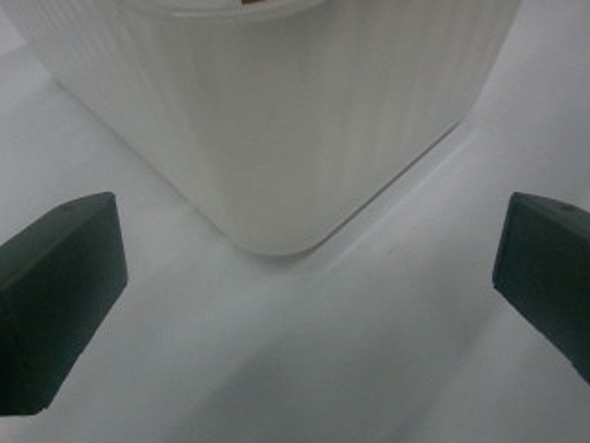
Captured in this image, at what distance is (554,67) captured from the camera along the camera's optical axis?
20.8 cm

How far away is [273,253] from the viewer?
0.138 meters

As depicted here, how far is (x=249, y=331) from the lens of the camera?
0.431 ft

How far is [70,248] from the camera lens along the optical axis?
0.074 metres

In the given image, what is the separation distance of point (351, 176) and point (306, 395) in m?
0.067

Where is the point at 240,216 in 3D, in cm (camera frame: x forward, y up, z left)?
(12.2, 0.1, 1.7)

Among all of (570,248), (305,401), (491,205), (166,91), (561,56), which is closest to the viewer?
(570,248)

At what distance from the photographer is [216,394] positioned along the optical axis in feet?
0.391

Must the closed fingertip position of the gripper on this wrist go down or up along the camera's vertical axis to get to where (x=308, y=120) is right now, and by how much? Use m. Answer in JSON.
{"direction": "up", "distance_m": 0.025}

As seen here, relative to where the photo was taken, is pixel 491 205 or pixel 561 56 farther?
pixel 561 56

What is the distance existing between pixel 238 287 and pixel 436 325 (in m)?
0.067

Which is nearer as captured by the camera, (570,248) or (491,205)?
(570,248)

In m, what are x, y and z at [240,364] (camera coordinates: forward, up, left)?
(0.125, -0.045, 0.017)

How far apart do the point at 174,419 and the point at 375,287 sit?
75 millimetres

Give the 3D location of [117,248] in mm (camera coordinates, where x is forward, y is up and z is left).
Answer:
(90, -6, 41)

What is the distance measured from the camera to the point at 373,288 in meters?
0.137

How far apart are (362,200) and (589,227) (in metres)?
0.079

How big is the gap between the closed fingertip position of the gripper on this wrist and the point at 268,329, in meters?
0.041

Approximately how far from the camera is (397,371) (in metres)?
0.120

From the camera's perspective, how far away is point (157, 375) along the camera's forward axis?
0.407 feet

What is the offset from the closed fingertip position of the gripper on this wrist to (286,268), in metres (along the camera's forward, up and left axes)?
(0.033, -0.015, 0.009)

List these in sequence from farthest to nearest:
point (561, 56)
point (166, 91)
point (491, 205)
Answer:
point (561, 56) → point (491, 205) → point (166, 91)

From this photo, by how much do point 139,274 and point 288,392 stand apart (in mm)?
71

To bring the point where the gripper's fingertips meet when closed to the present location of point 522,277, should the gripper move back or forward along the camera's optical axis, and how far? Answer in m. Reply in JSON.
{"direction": "back", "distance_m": 0.030}

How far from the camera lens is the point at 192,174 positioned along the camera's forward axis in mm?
128

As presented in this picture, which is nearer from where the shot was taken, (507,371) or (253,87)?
(253,87)

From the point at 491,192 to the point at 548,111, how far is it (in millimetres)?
62
